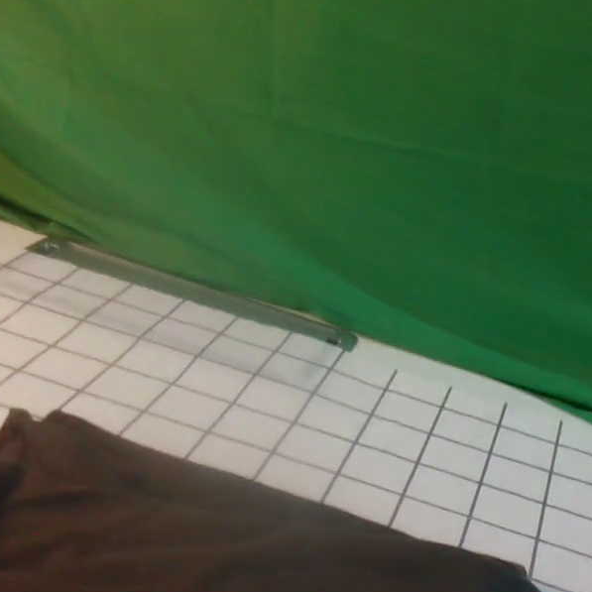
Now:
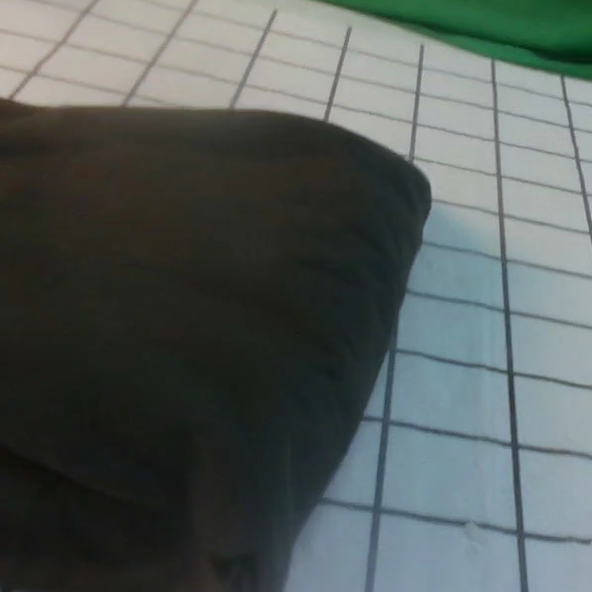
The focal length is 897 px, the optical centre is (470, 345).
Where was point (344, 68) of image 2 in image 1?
[496, 446]
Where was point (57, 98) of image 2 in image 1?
[287, 478]
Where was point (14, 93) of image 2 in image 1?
[258, 472]
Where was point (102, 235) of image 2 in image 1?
out of view
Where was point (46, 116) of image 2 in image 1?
[283, 535]
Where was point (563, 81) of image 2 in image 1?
out of view
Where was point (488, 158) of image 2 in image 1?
out of view
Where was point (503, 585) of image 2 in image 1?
out of view
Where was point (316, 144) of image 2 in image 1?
[463, 571]
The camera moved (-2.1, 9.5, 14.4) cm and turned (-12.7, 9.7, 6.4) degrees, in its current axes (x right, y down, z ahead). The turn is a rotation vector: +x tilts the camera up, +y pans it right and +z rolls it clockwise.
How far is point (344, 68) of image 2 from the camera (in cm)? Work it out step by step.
In image 1: (496, 446)
Lens distortion: small
With the camera's turn undone = (496, 446) rotated by (12.7, -9.7, -6.4) degrees = (343, 251)
Disparity in y = 251 - 68 = 183 px
Pixels from centre = 251 - 345 = -94 px
Depth = (focal length × move down - pixels from centre × move ahead) / disparity = (897 × 9.5 - (-94) × 14.4) / 183 = (8521.5 - (-1353.6)) / 183 = 9875.1 / 183 = 54.0 cm
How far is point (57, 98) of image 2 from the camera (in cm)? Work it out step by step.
In image 1: (287, 478)
Lens distortion: small
With the camera's turn undone = (287, 478) rotated by (12.7, -9.7, -6.4) degrees = (130, 309)
Disparity in y = 309 - 98 = 211 px
Pixels from centre = 309 - 345 = -36 px
Depth = (focal length × move down - pixels from centre × move ahead) / disparity = (897 × 9.5 - (-36) × 14.4) / 211 = (8521.5 - (-518.4)) / 211 = 9039.9 / 211 = 42.8 cm
